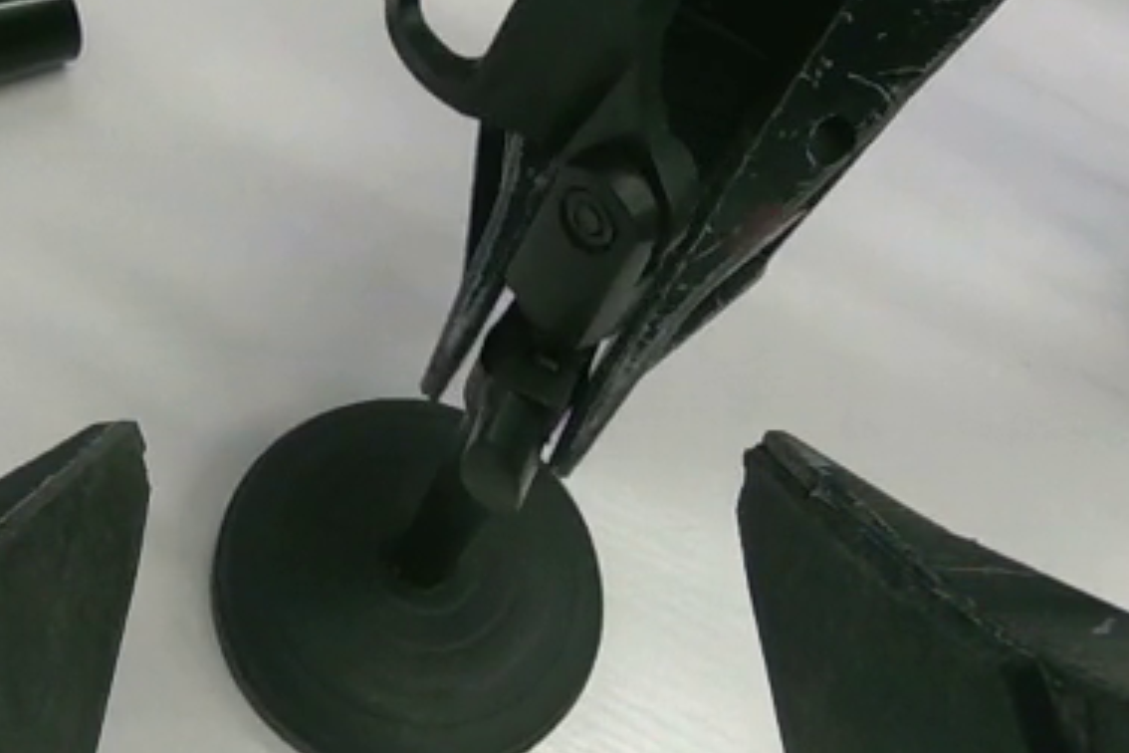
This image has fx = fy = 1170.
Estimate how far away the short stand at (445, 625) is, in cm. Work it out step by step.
True span ≈ 11.1 cm
Opposite edges: (241, 489), (569, 708)
Apparent span = √((569 − 241)² + (708 − 489)²) = 394 px
Distance = focal length × true span / apparent span = 1170 × 11.1 / 394 = 33.0 cm
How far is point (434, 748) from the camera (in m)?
0.309
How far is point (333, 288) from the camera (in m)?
0.397
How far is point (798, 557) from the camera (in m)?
0.124
